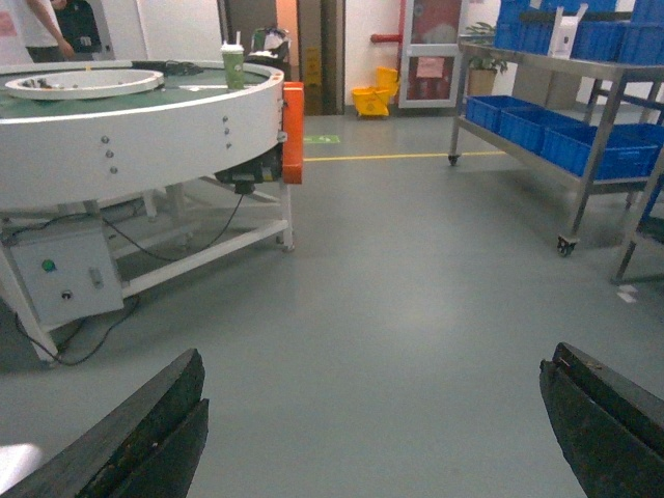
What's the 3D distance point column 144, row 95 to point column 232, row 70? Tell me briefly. 37 cm or so.
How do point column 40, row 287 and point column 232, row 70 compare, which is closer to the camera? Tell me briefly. It looks like point column 40, row 287 is nearer.
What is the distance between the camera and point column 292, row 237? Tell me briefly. That's 218 cm.
